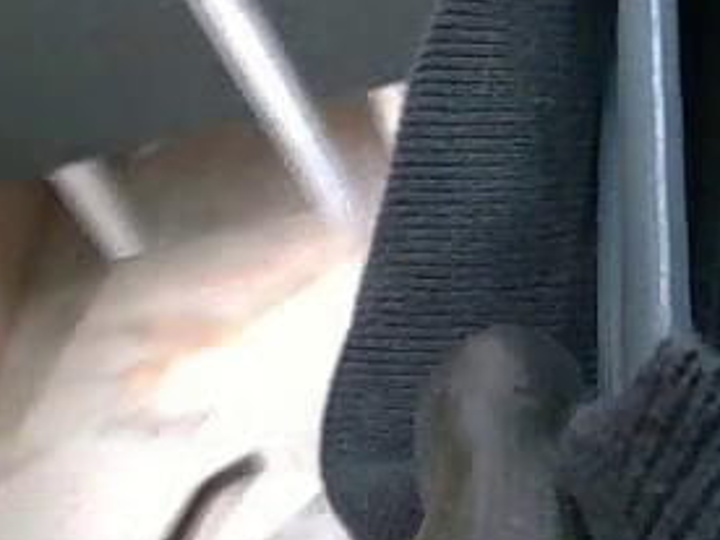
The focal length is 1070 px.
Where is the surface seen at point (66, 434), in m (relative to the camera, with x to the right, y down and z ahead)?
(-0.315, 0.182, 1.206)

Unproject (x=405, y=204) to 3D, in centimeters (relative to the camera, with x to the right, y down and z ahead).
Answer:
(0.5, -0.7, 12.1)

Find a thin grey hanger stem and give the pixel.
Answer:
(640,113)

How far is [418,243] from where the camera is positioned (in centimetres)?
12.1

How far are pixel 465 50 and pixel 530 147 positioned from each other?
12 millimetres

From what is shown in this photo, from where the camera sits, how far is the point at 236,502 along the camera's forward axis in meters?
1.059

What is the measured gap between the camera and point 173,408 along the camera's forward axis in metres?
1.188

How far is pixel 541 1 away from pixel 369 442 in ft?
0.178

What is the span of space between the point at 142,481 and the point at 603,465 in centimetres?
110.5

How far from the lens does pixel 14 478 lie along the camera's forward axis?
1.180m

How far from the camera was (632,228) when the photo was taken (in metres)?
0.098

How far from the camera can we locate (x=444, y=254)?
12.0cm

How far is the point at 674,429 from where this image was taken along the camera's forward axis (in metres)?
0.058

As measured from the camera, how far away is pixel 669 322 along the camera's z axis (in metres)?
0.090
